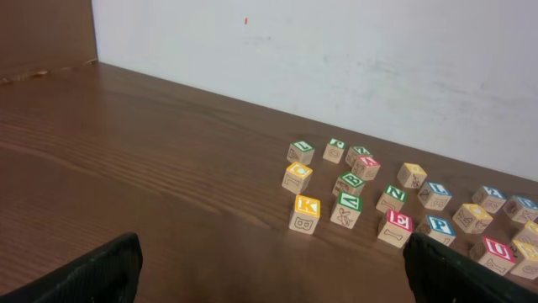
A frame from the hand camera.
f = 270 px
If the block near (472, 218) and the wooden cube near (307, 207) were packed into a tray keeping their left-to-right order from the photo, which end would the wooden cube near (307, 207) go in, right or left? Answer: left
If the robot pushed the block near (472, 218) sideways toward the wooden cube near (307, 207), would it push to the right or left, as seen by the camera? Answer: left
